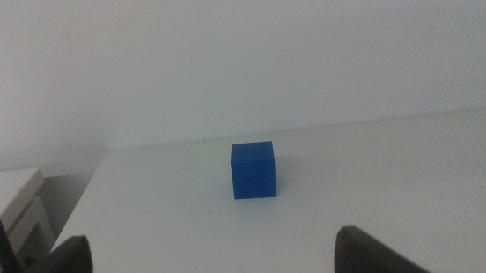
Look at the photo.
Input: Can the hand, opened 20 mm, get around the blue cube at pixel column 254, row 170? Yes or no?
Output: No
